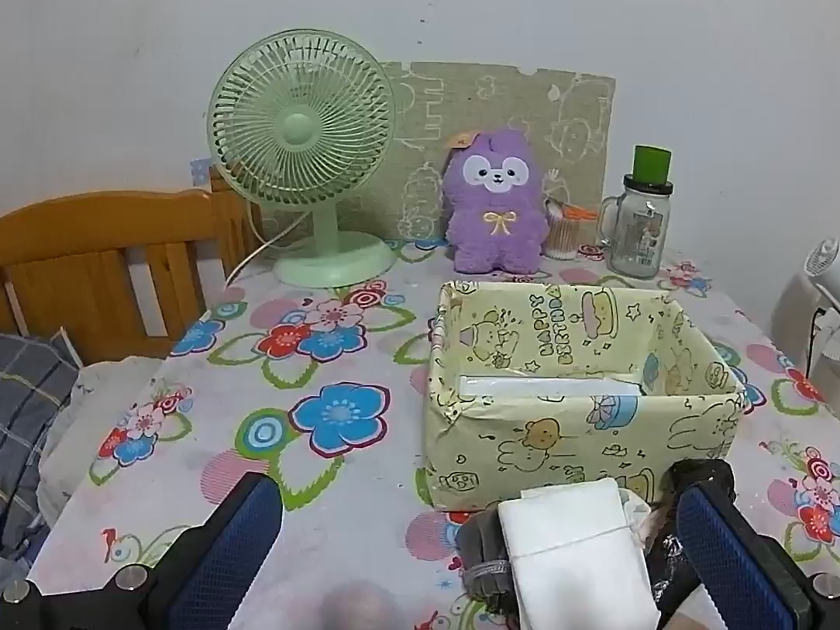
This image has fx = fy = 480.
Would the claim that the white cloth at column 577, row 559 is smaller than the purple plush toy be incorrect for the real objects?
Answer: no
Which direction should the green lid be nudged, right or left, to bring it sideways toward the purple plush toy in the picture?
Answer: left
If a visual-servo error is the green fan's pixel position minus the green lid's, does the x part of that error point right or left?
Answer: left
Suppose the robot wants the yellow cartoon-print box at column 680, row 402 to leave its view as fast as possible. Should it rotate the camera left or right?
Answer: left
